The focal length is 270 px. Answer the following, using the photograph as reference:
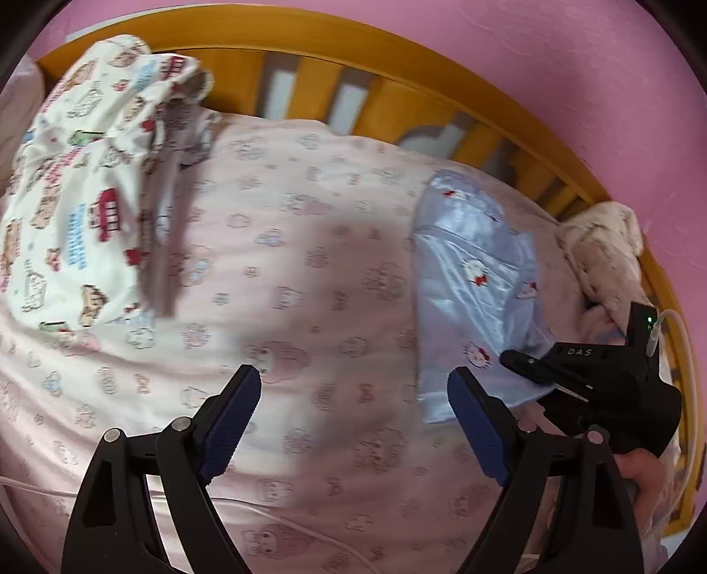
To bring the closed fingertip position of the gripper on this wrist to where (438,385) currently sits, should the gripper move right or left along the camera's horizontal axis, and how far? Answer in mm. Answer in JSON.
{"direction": "right", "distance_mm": 63}

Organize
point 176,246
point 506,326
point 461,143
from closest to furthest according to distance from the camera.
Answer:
point 176,246, point 506,326, point 461,143

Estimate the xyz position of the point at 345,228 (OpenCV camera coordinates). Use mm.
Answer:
(-6, -58, 240)

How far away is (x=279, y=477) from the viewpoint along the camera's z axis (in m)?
0.144

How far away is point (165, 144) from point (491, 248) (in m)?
0.299

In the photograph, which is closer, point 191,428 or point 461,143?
point 191,428

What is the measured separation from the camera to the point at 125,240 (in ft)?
0.369

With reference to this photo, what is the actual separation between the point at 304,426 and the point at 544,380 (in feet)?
0.611

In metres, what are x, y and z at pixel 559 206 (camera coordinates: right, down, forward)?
(0.424, -0.176, 0.414)

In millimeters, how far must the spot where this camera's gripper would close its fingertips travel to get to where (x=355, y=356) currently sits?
69

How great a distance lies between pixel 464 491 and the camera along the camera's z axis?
175mm

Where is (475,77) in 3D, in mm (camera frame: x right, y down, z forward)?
(156, -273, 235)

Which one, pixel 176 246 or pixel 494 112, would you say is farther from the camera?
pixel 494 112

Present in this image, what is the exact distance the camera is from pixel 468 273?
0.715 ft

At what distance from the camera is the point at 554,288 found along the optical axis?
32.5 centimetres

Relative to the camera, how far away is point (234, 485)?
12.9cm

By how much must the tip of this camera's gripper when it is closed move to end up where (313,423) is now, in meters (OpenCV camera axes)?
(-0.026, 0.054, 0.037)

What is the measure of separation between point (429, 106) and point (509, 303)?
26.0 cm

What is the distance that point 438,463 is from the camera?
182mm

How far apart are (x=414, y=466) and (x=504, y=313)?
151 mm

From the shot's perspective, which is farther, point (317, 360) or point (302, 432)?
point (317, 360)

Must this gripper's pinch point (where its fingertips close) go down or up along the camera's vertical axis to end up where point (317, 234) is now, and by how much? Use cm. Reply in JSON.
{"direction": "up", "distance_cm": 8.5}

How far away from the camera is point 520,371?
0.606 ft

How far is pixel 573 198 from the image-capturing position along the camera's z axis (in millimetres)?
395

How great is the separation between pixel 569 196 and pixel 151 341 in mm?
664

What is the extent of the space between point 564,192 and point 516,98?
0.718 ft

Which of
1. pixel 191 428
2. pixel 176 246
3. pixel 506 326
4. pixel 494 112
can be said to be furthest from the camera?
pixel 494 112
